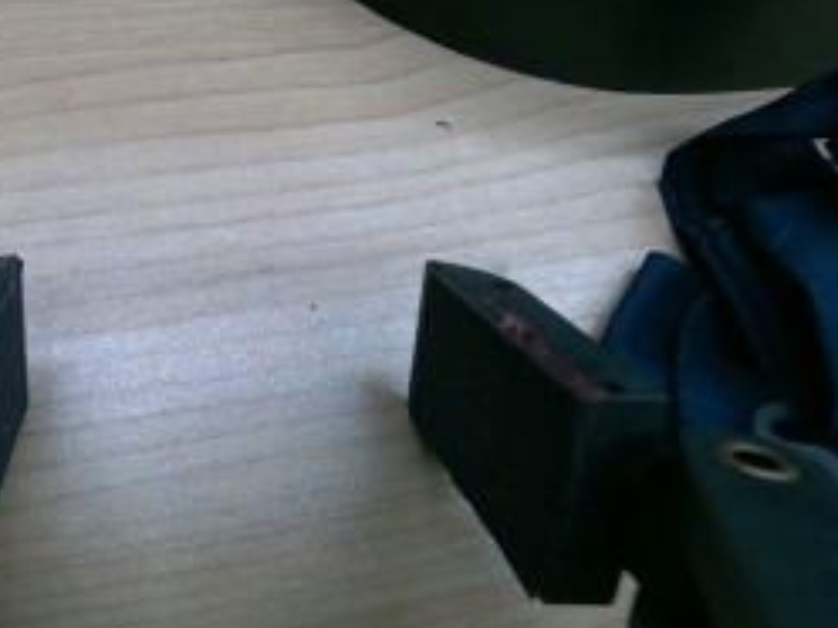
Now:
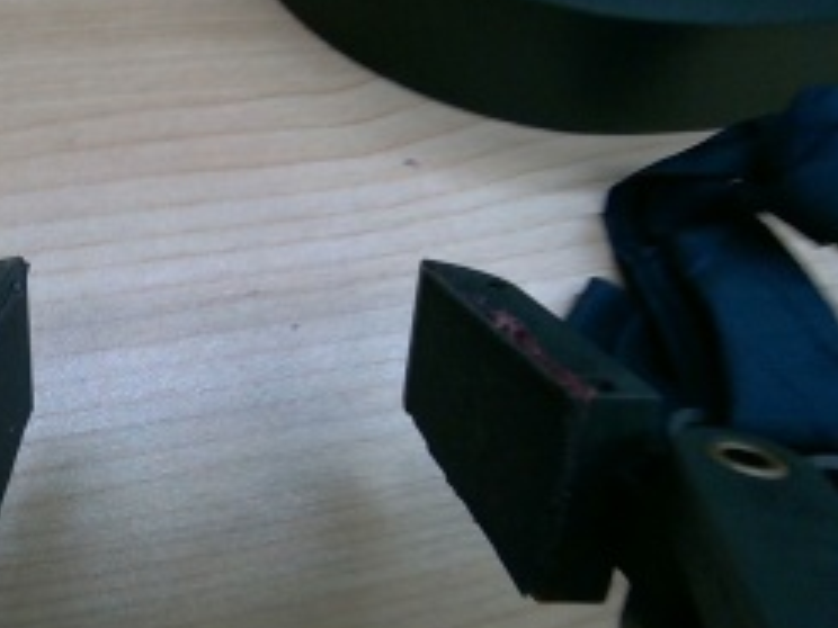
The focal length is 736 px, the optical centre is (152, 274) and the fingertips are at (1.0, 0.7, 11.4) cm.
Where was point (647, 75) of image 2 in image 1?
[708, 25]
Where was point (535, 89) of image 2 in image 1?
[584, 42]
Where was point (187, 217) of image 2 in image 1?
[192, 184]
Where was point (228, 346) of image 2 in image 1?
[237, 328]
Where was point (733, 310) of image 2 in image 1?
[825, 287]
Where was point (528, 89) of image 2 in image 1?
[576, 42]
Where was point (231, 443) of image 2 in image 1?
[240, 439]
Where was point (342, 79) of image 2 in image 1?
[366, 32]
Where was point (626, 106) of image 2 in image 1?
[685, 60]
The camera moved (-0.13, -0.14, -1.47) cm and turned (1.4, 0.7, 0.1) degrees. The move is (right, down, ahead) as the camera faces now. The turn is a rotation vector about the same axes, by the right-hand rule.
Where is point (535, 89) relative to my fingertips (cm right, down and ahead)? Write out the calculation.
In image 1: (584, 42)
Lens distortion: small
With the camera's turn undone = (584, 42) rotated by (-1.4, -0.7, -0.1) degrees = (569, 62)
Disparity in x = 569 - 535 = 34 px
Pixels from centre = 569 - 152 = 417 px
Depth = (focal length * move right - pixels from centre * move ahead) / disparity = (736 * (-0.13) - 417 * (-1.47)) / 34 = (-95.68 - (-612.99)) / 34 = 517.31 / 34 = 15.2 cm
Right of the camera = (x - centre x) * depth / focal length = (535 - 152) * 15.2 / 736 = 7.9 cm
Down from the camera = (y - centre y) * depth / focal length = (89 - 274) * 15.2 / 736 = -3.8 cm
Offset = (right, down, depth) - fingertips = (7.9, -3.8, 15.2) - (1.0, 0.7, 11.4) = (6.9, -4.5, 3.8) cm
Between the fingers? no
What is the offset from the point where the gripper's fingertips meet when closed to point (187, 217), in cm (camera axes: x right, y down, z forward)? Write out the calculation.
In image 1: (192, 184)
Lens distortion: small
With the camera's turn undone = (192, 184) rotated by (-1.4, -0.7, -0.1) degrees = (183, 202)
Disparity in y = 202 - 217 = -15 px
Pixels from centre = 202 - 274 = -72 px
Depth = (focal length * move down - pixels from centre * move ahead) / disparity = (736 * (-0.14) - (-72) * (-1.47)) / (-15) = (-103.04 - 105.84) / (-15) = -208.88 / (-15) = 13.9 cm
Right of the camera = (x - centre x) * depth / focal length = (187 - 152) * 13.9 / 736 = 0.7 cm
Down from the camera = (y - centre y) * depth / focal length = (217 - 274) * 13.9 / 736 = -1.1 cm
Offset = (right, down, depth) - fingertips = (0.7, -1.1, 13.9) - (1.0, 0.7, 11.4) = (-0.3, -1.8, 2.5) cm
Between the fingers? no
